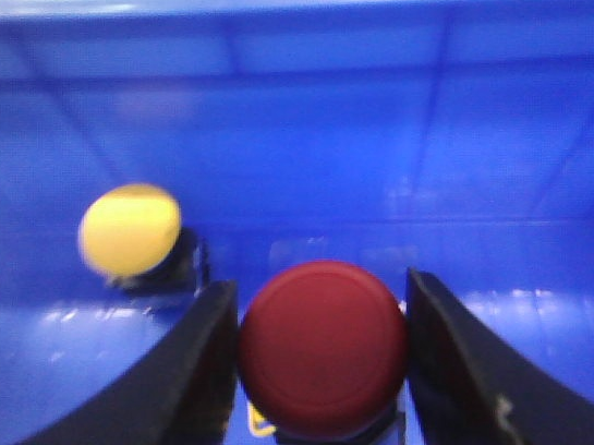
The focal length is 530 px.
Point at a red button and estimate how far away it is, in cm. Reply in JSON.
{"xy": [323, 333], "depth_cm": 10.5}
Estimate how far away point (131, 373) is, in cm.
7.9
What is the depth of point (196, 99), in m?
0.183
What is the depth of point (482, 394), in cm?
7.1
